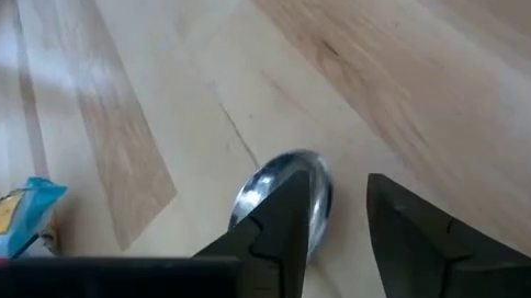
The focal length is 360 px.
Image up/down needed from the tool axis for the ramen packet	down
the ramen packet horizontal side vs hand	left
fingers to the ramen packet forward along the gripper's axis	47 mm
